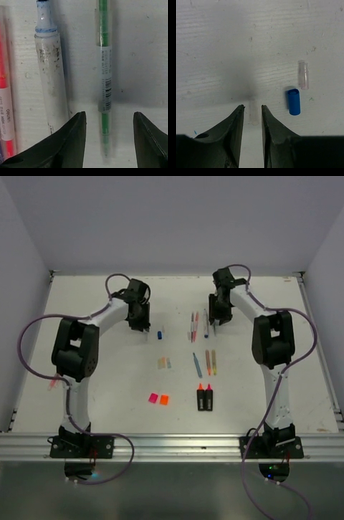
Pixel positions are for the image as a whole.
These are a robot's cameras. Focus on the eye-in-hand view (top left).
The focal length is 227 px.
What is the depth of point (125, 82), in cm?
15.1
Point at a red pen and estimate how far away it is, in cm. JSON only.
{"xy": [0, 81], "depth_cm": 15.0}
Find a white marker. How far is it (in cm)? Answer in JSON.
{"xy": [50, 69], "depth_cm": 13.6}
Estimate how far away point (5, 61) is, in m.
0.15
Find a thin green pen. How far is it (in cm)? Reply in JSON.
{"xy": [104, 46], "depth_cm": 13.7}
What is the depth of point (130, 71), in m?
0.15
